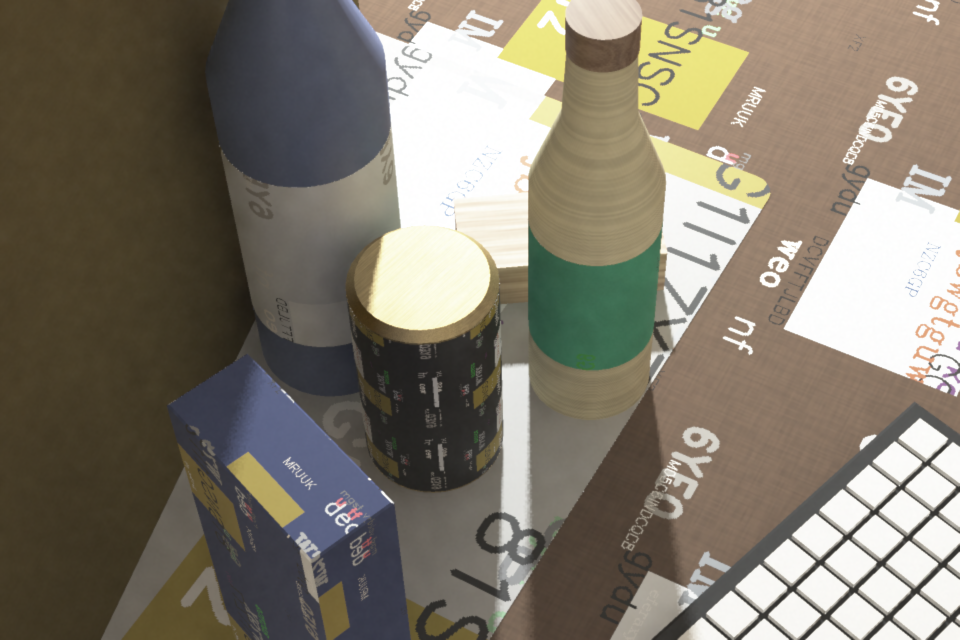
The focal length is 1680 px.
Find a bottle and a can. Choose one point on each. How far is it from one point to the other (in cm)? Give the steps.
Bottle: pixel (595, 224), depth ≈ 70.6 cm
Can: pixel (428, 356), depth ≈ 70.5 cm
Gap across the image ≈ 9.0 cm
Depth gap = 70.6 - 70.5 = 0.1 cm
Straight-line distance = √(gap across the image² + depth gap²) = √(9.0² + 0.1²) = 9.0 cm
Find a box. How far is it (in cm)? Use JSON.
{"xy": [287, 516], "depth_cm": 57.5}
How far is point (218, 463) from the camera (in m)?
0.592
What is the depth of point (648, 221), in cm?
71.6
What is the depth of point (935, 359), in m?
0.834
